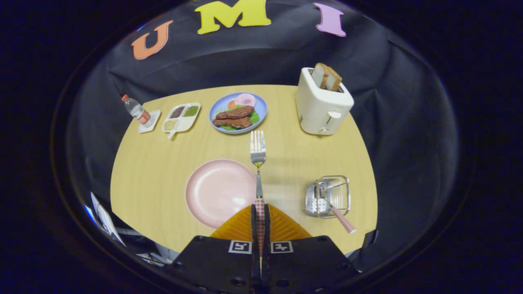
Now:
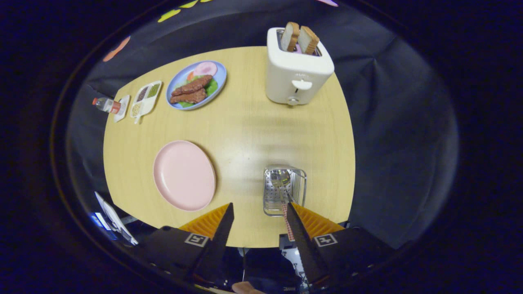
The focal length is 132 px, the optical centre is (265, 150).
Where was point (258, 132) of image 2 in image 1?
[297, 157]
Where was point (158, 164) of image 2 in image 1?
[192, 179]
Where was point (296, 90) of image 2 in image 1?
[328, 120]
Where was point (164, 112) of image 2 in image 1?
[203, 132]
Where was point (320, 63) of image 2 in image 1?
[344, 98]
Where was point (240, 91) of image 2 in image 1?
[278, 123]
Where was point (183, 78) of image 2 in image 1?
[225, 105]
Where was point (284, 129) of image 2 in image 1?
[317, 155]
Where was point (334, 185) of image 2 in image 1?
[361, 199]
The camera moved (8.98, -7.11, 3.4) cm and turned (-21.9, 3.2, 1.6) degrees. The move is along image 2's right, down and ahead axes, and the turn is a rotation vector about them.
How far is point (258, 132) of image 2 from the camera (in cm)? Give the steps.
Same point in image 1: (297, 157)
Lens distortion: small
With the camera's turn undone = (297, 157) rotated by (21.9, -3.2, -1.6) degrees = (290, 104)
Disparity in x = 290 − 258 = 32 px
Pixels from centre = 290 − 265 = 25 px
Depth = (focal length × move right − pixels from centre × move ahead) ÷ disparity = (132 × 8.98 − 25 × 3.4) ÷ 32 = (1185.36 − 85) ÷ 32 = 1100.36 ÷ 32 = 34.4 cm
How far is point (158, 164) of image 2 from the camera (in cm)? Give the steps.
Same point in image 1: (192, 179)
Lens distortion: too large to triangulate
Depth ≈ 28.4 cm
